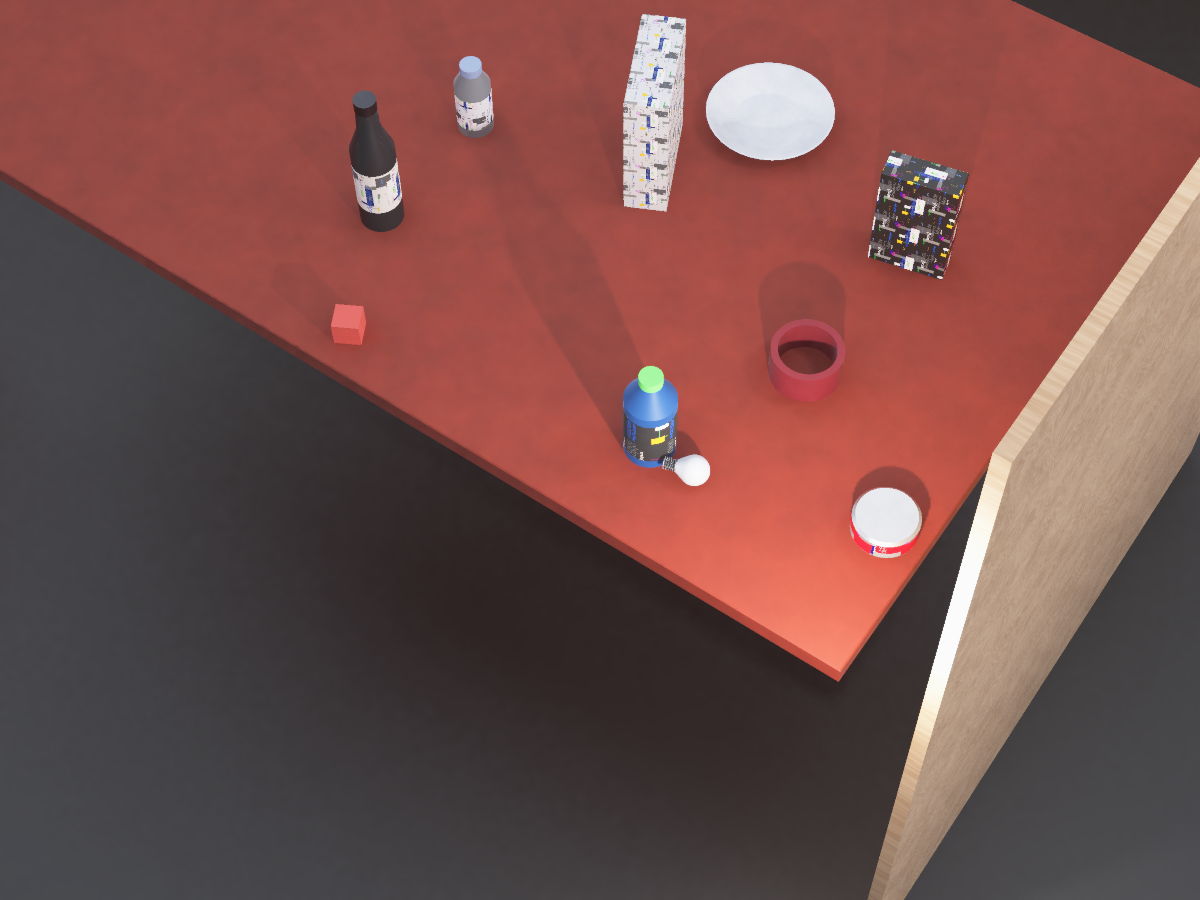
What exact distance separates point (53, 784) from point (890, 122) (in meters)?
1.63

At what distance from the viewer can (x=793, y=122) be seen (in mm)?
2890

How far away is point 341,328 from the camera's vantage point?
2.67 meters

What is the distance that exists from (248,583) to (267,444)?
0.893 feet

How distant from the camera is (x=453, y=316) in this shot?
2724mm

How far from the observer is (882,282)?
274.6 centimetres

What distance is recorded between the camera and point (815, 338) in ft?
8.77

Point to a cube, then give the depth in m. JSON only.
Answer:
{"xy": [348, 324], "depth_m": 2.674}

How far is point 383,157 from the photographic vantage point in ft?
8.80

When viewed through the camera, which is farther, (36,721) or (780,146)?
(36,721)

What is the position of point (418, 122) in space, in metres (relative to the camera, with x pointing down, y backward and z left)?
(-0.458, -2.903, 0.254)

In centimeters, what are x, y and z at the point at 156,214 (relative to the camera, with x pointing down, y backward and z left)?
(-32.0, -282.0, 60.2)

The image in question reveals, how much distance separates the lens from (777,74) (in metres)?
2.92

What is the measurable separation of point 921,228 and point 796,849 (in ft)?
3.39

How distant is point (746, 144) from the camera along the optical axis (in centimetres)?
286.6

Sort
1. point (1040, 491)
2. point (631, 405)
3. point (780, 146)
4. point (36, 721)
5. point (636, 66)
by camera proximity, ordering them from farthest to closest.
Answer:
point (36, 721) → point (780, 146) → point (636, 66) → point (631, 405) → point (1040, 491)

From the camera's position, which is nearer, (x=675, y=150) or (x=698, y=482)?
(x=698, y=482)

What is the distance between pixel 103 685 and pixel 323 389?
651 millimetres
